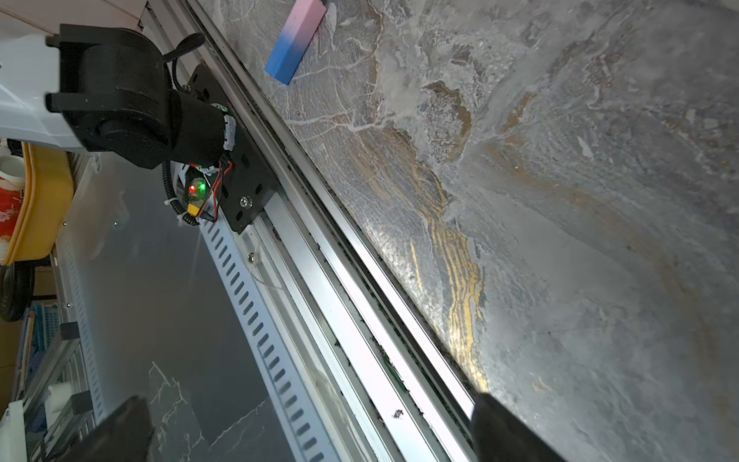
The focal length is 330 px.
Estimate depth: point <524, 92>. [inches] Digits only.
8.2
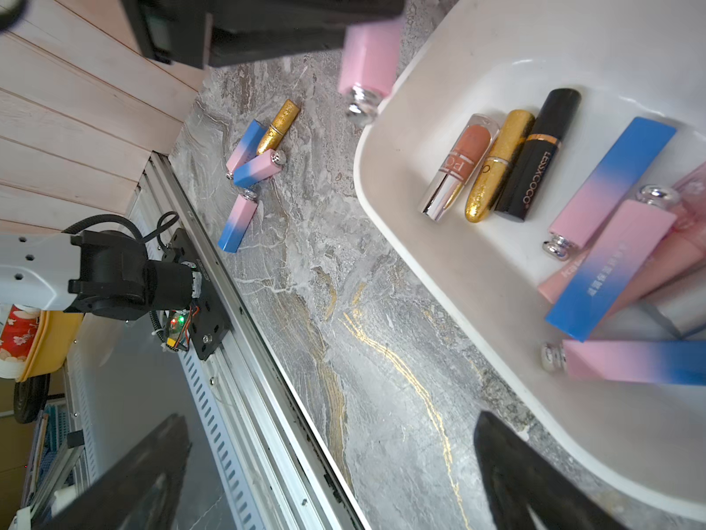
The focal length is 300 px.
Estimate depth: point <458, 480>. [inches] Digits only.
8.5
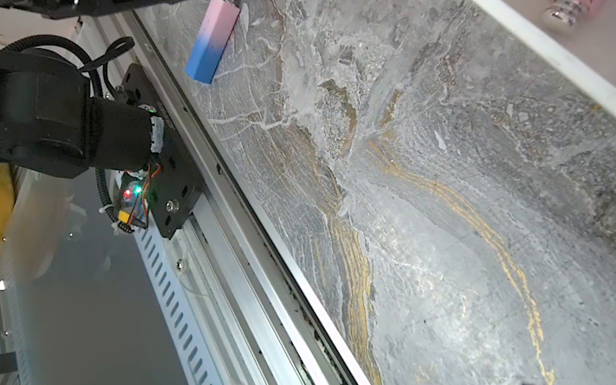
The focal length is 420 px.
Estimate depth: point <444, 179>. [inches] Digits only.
8.9
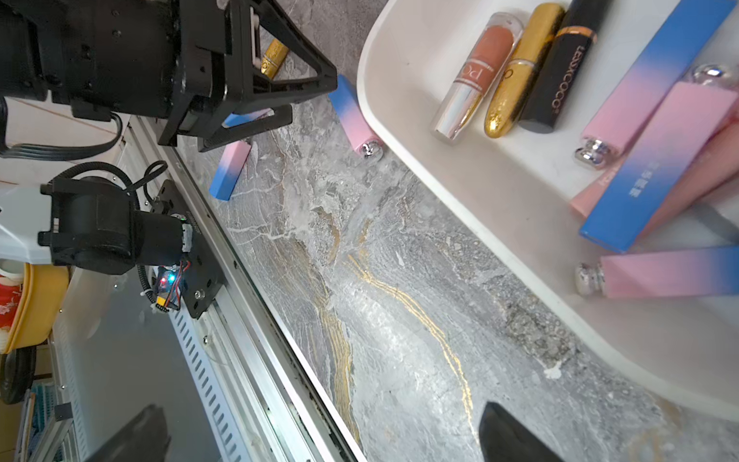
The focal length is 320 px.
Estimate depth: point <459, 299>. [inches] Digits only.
9.0
